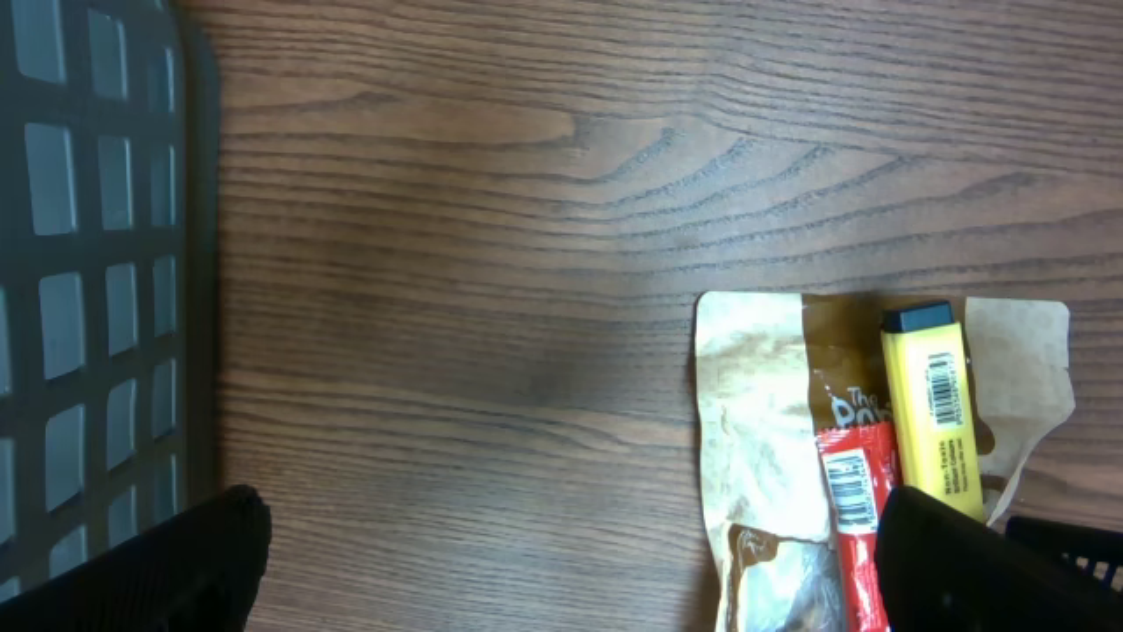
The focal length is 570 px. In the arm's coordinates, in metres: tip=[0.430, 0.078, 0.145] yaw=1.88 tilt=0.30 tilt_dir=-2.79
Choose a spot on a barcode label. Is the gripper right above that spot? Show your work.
Barcode label: pixel (944, 406)
Spot straight below the gripper: (564, 339)
Gap right in the image ≈ 0.139 m
Gap up in the image ≈ -0.015 m
Image right, in the arm's axes = (cos(yaw), sin(yaw)) = (cos(1.88), sin(1.88)) = (-0.304, 0.953)
Image up, in the arm's axes = (-sin(yaw), cos(yaw)) = (-0.953, -0.304)
Move = gap right × image right + gap up × image up = 0.139 × (-0.304, 0.953) + (-0.015) × (-0.953, -0.304) = (-0.028, 0.137) m
Goal = tip + move = (0.430, 0.078) + (-0.028, 0.137) = (0.402, 0.215) m
Length of the move = √((-0.028)² + 0.137²) = 0.140 m
Lined up (within 0.02 m)? 0.140 ≥ 0.02, so no
